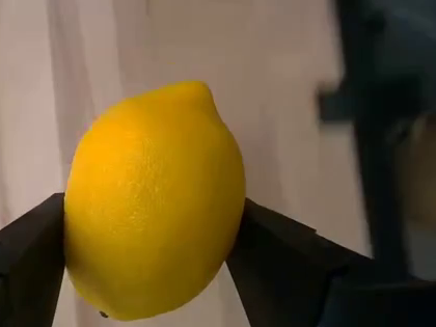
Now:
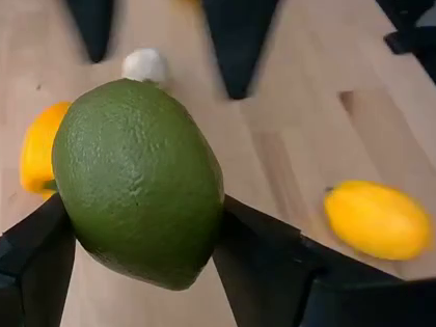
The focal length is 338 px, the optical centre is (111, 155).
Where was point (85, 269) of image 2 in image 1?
out of view
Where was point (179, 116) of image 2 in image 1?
moved
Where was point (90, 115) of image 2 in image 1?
moved
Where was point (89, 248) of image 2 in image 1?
on the gripper
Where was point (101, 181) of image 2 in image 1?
moved
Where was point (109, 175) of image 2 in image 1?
moved
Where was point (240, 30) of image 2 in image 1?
moved
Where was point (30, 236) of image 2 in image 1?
on the gripper
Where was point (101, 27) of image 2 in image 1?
moved
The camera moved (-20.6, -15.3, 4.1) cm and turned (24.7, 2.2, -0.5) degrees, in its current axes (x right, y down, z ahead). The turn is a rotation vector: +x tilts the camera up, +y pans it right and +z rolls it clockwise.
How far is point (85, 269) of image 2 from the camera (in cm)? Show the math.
Match in image 1: out of view, so can't triangulate
Depth by eye ≈ 26.9 cm
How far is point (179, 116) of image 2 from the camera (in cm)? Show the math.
Match in image 1: it moved, so can't triangulate
Depth by eye ≈ 8.6 cm
